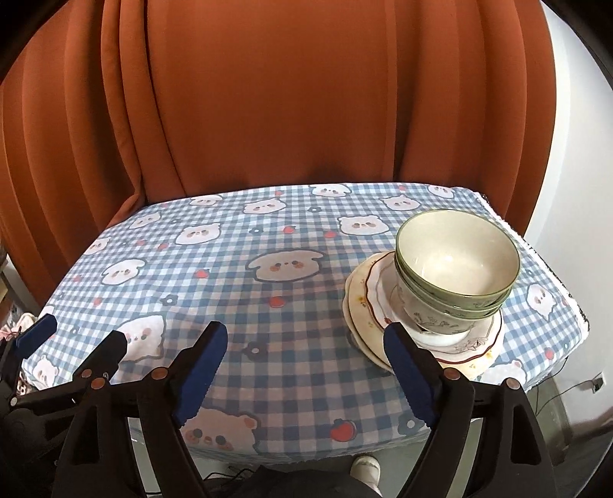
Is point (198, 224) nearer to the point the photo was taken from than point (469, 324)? no
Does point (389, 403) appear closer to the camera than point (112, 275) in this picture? yes
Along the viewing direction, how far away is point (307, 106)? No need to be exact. 0.48 metres
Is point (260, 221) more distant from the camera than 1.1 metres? no
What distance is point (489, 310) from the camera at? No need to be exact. 0.14 metres
